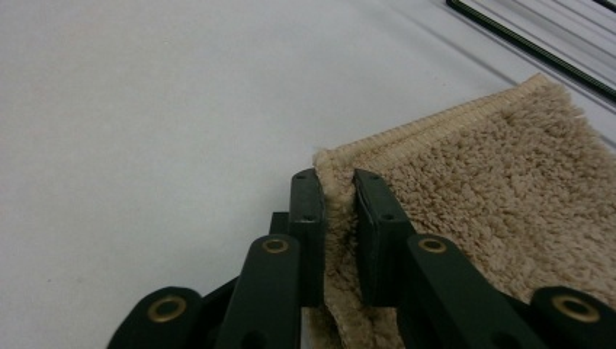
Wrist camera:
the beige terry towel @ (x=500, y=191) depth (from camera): 3.9 inches
